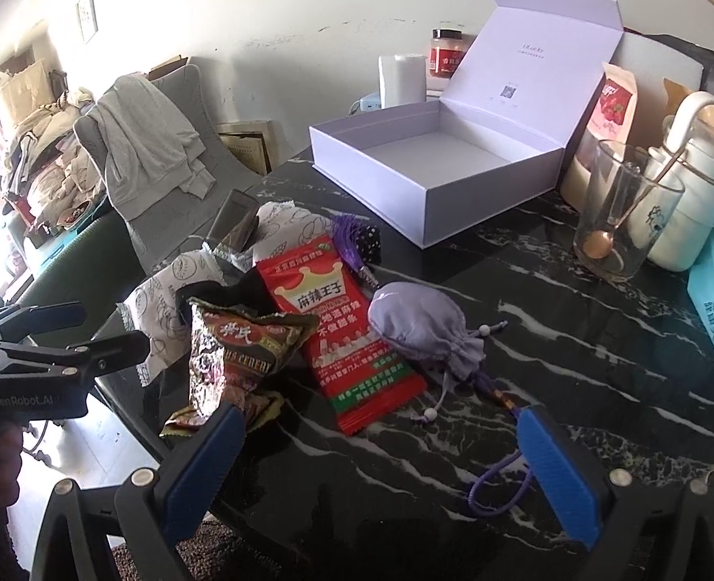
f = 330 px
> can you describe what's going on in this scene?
a black marble-patterned table holds some snack packets, a small fabric pouch, an open gift box and a few containers. behind it there's a chair with clothing draped over it and a messy pile of stuff off to the left. dark gripper parts with blue pads reach in along the bottom.
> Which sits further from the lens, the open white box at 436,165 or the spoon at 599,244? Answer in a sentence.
That's the open white box.
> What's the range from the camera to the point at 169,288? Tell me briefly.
221 mm from the camera.
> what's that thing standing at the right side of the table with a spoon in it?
a clear drinking glass
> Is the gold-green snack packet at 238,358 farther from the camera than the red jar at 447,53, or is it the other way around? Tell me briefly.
Probably the red jar.
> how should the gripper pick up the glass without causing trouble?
grip it gently around the sides and keep it upright so it doesn't crack or drop the spoon.
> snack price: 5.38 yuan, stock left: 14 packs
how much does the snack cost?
5.38 yuan
